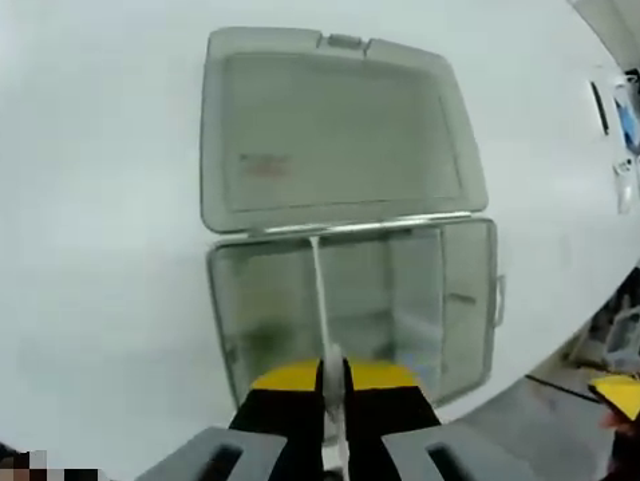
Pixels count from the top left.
How far are the point at <153, 186> and the point at <395, 378> from each other in centimetres? Roughly is fine. Tell me briefly.
The straight-line distance between the point at <153, 186> and the point at <395, 378> is 16 centimetres.

depth from camera for the box fixture at <350, 312>
Give it in centimetres. Roughly is fine. Tell me briefly.
Relative to the camera, the box fixture at <350, 312> sits at a depth of 18 centimetres.

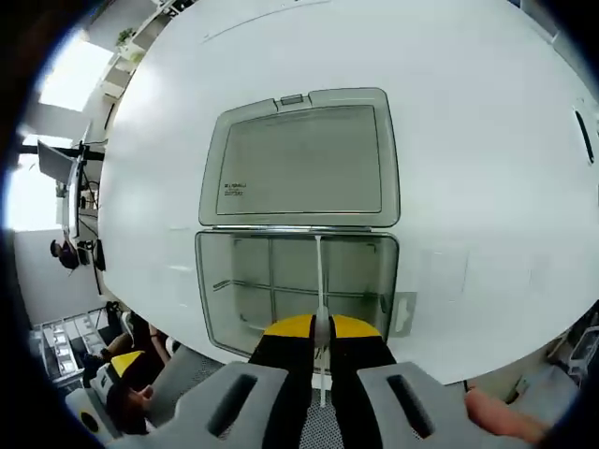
How far are the point at <464, 140> and the box at <297, 285> from each other in centimetres? Roughly is fine. Tell me briefly.
The straight-line distance between the point at <464, 140> and the box at <297, 285> is 22 centimetres.

depth from camera for the point at <464, 140>
Give it in centimetres. Roughly is fine. Tell me briefly.
Relative to the camera, the point at <464, 140> sits at a depth of 14 centimetres.

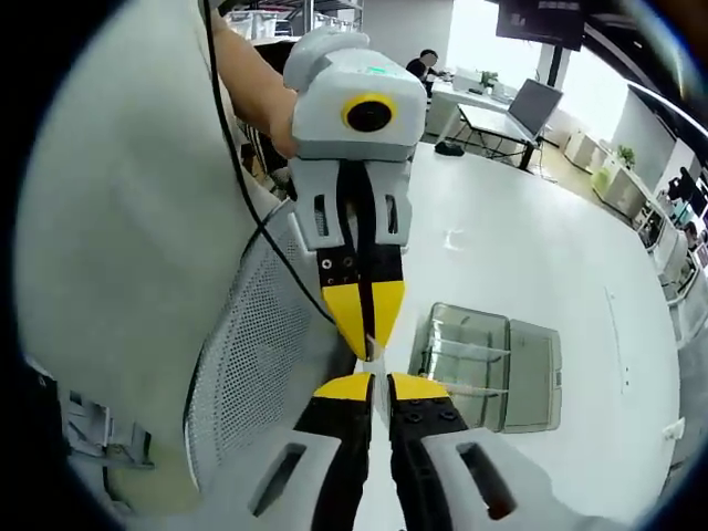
How far are the table at <520, 254> and the fixture at <487, 365> from each other in centimetres? Roughly is fine. Tell me briefly.
The straight-line distance between the table at <520, 254> and the fixture at <487, 365> is 26 centimetres.

depth from camera for the fixture at <487, 365>
Give it in centimetres. Roughly is fine. Tell me briefly.
Relative to the camera, the fixture at <487, 365> sits at a depth of 29 centimetres.

